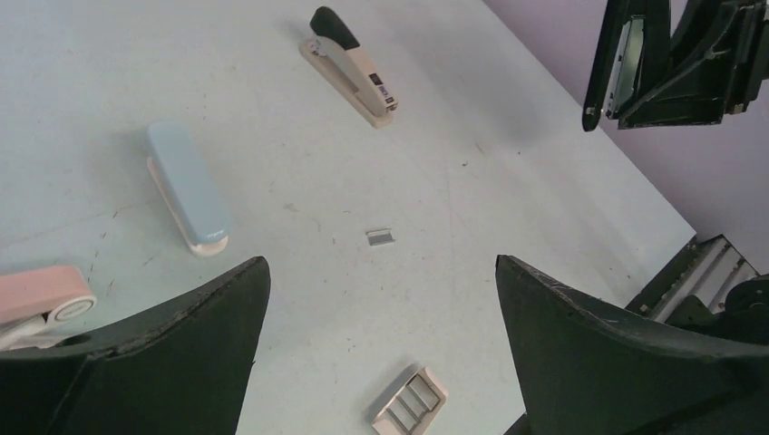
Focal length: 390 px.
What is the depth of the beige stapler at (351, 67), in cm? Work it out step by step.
Physical size ≈ 5.6 cm
Endpoints: (331, 84), (366, 55)
Size in the image = √((366 − 331)² + (84 − 55)²) = 45 px
Distance from the camera = focal length × physical size / size in the image = 390 × 5.6 / 45 = 48.5 cm
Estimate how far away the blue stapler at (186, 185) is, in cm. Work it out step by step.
Physical size ≈ 11.0 cm
Endpoints: (154, 123), (220, 251)
Size in the image = √((220 − 154)² + (251 − 123)²) = 144 px
Distance from the camera = focal length × physical size / size in the image = 390 × 11.0 / 144 = 29.8 cm
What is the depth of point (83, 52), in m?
0.37
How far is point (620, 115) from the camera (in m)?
0.39
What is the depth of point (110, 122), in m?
0.34
